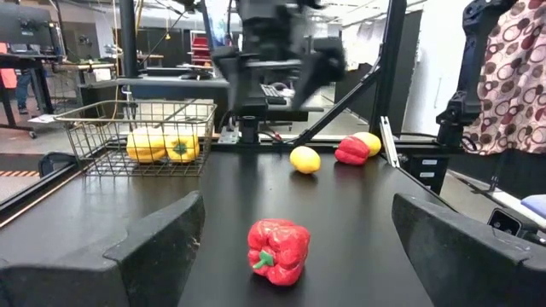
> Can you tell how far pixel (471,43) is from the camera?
approximately 70.1 centimetres
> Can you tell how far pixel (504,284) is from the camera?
approximately 6.1 centimetres
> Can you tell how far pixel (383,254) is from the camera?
approximately 37.1 centimetres
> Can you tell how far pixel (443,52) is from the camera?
approximately 319.6 centimetres
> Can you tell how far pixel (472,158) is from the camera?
approximately 286.7 centimetres
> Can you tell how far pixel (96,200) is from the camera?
approximately 45.2 centimetres
